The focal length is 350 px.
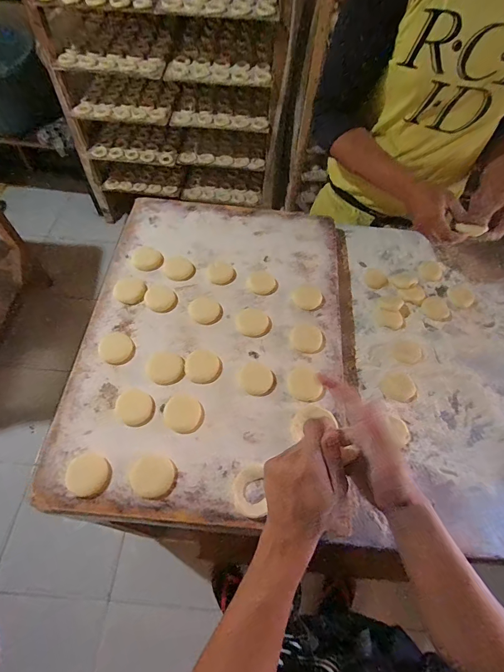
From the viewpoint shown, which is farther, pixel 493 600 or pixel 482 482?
pixel 482 482

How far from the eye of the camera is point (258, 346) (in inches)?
23.19

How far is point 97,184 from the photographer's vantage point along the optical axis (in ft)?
6.297

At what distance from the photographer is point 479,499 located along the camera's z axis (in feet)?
1.714

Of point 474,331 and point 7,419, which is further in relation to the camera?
point 7,419

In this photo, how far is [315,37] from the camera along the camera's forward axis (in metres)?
1.224

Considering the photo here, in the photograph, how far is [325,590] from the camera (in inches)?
23.43

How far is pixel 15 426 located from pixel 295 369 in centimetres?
148.5

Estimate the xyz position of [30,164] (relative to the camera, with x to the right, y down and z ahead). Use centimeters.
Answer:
(-126.3, -97.8, 200.0)

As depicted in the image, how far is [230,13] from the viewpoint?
1.201m

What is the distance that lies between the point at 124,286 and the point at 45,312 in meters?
1.373

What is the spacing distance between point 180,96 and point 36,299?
118.0 cm

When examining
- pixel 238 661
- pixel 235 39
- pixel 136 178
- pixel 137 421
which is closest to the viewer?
pixel 238 661

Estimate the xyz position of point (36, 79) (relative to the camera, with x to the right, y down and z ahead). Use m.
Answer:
(-1.193, -1.425, 1.948)

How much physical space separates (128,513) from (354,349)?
0.445 metres

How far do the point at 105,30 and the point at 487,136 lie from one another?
1.578 meters

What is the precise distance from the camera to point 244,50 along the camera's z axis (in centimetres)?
141.0

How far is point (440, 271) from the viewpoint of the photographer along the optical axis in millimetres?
737

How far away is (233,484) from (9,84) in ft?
8.230

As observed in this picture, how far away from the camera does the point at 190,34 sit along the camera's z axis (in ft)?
4.754

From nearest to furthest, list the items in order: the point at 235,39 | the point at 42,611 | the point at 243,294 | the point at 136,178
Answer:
the point at 243,294 → the point at 42,611 → the point at 235,39 → the point at 136,178

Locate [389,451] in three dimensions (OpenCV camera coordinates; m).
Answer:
(0.152, 0.128, 0.388)

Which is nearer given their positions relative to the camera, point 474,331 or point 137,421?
point 137,421
